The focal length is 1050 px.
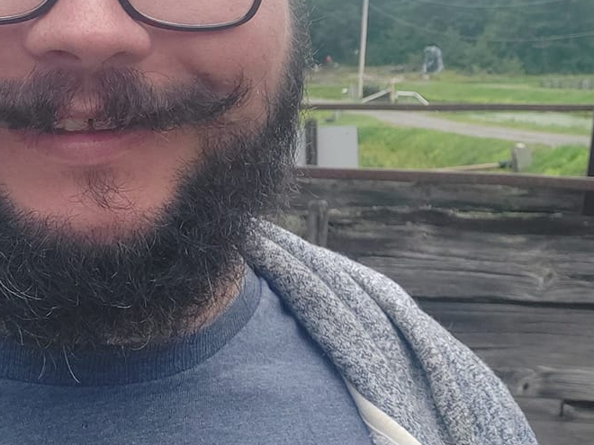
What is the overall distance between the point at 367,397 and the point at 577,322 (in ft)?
4.03

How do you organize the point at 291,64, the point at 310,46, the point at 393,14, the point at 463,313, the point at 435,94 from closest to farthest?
1. the point at 291,64
2. the point at 310,46
3. the point at 463,313
4. the point at 435,94
5. the point at 393,14

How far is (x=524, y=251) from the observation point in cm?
236

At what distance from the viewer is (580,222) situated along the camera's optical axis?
235 cm

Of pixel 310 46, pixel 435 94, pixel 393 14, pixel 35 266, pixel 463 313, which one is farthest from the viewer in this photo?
pixel 393 14

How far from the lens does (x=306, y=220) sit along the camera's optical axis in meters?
2.50

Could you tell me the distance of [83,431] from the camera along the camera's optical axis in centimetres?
111

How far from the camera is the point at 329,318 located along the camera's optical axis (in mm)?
1332

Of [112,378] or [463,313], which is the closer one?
[112,378]

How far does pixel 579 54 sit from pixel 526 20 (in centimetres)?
646

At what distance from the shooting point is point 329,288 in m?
1.39

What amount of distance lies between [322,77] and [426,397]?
758 inches

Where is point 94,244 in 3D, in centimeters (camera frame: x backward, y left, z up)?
(-110, 19, -2)

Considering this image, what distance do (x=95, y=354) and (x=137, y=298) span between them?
0.24 ft

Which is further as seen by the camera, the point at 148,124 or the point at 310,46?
the point at 310,46

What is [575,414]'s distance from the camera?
2384 mm

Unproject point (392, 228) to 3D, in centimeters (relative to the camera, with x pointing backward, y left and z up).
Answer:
(-246, -23, -2)

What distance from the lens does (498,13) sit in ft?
120

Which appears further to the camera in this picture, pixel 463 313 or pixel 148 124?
pixel 463 313

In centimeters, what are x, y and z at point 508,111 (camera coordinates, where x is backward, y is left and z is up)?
(-419, -86, 45)

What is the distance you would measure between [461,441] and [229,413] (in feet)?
0.97

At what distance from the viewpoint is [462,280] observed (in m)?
2.40

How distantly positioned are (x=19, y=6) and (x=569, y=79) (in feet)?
65.4
